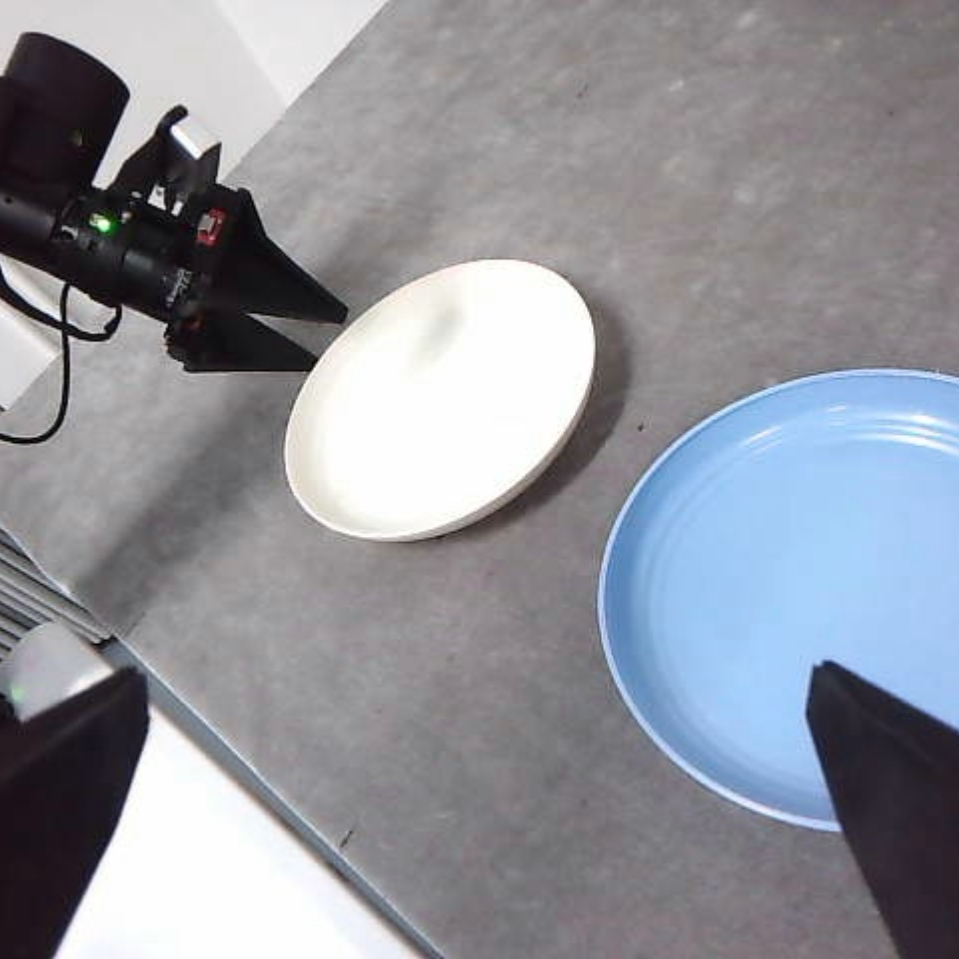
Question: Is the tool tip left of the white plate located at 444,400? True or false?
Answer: False.

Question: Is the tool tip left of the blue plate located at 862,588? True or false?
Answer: True.

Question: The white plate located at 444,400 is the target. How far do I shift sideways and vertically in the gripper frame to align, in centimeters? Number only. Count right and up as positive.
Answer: [-2, -8]

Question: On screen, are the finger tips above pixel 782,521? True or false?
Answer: False.

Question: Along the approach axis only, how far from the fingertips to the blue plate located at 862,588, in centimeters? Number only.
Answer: 22

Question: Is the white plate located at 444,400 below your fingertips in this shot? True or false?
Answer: False.

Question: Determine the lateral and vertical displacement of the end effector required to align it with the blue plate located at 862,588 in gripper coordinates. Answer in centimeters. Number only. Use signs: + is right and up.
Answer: [16, -10]

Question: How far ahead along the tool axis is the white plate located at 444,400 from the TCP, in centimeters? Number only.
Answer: 42

